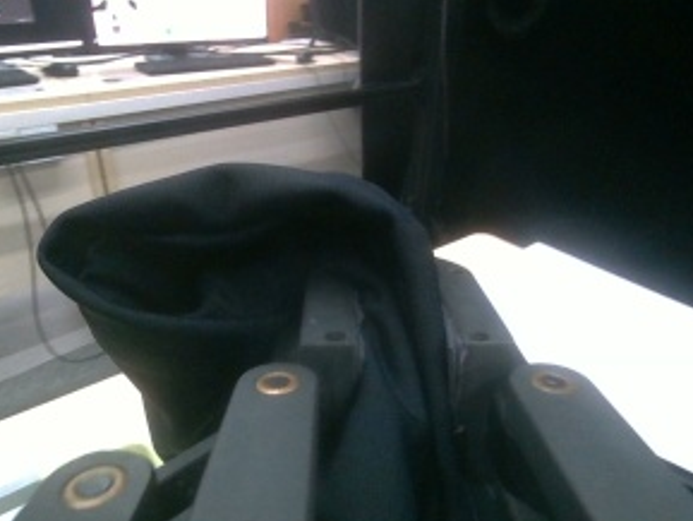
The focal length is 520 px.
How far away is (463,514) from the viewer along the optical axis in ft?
0.250

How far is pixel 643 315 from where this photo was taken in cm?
63.3

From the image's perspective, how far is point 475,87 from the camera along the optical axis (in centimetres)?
136.1

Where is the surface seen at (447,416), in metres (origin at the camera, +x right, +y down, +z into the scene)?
(0.016, 0.024, 0.081)

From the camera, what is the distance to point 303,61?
5.613 ft

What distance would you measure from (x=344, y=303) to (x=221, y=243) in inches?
1.35

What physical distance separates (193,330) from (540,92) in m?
1.237

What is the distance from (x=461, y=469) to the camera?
0.079 metres

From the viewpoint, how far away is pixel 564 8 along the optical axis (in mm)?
1091

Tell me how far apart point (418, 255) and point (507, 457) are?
3.9cm

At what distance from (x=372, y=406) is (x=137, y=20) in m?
1.767

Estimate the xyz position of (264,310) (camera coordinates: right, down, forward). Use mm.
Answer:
(-18, 11, 112)

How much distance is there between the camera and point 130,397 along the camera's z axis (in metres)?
0.496

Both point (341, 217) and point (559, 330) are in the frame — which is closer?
point (341, 217)

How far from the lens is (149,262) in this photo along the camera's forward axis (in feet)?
0.386

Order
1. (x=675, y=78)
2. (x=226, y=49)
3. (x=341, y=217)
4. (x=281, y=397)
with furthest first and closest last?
(x=226, y=49) → (x=675, y=78) → (x=341, y=217) → (x=281, y=397)

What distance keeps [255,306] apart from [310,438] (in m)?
0.055

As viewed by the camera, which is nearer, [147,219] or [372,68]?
[147,219]

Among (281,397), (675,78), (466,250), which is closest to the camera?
(281,397)

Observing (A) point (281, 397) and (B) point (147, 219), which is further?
(B) point (147, 219)

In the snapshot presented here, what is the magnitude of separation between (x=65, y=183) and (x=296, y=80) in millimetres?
734

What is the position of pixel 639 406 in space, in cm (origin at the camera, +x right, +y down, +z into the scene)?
(27.9, 14.0, 49.8)

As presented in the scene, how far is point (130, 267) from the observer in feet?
0.386
